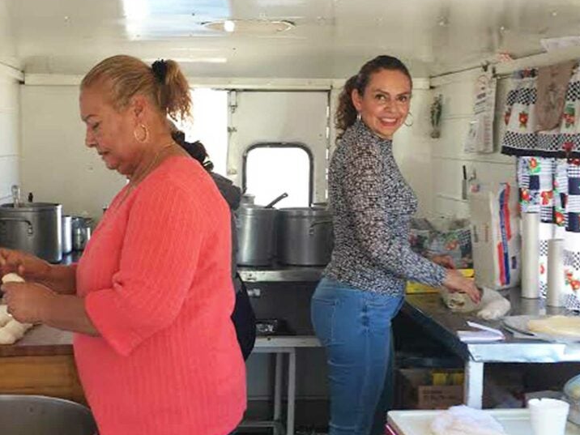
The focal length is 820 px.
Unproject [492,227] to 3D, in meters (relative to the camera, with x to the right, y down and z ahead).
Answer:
(0.76, 0.04, 3.13)

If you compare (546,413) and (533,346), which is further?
(533,346)

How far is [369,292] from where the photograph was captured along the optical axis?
99.4 inches

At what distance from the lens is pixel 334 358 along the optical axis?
2582 millimetres

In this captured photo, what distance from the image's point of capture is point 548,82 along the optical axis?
2897 mm

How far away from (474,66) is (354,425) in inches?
74.7

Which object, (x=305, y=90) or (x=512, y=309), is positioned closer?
(x=512, y=309)

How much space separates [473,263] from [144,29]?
1.57m

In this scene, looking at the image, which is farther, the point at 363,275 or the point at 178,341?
the point at 363,275

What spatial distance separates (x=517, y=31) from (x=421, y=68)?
124 cm

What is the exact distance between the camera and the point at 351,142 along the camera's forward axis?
2.54 metres

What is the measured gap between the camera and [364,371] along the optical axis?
8.37ft

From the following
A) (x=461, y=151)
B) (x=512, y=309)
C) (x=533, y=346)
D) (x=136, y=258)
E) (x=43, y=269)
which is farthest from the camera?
(x=461, y=151)

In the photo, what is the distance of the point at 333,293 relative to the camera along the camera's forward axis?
8.43 feet

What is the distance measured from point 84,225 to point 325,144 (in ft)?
4.43

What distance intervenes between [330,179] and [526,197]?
86 cm

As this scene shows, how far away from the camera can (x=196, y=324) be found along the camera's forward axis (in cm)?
165

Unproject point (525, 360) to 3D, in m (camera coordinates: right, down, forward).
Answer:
(0.69, 0.42, 2.45)

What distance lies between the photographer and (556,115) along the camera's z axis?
283cm

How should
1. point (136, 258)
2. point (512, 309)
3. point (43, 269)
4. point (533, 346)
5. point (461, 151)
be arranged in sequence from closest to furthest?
point (136, 258), point (43, 269), point (533, 346), point (512, 309), point (461, 151)

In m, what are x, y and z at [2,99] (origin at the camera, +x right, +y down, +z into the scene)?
(-1.39, -0.57, 3.91)

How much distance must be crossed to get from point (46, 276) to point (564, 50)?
74.6 inches

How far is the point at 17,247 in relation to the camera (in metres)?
3.68
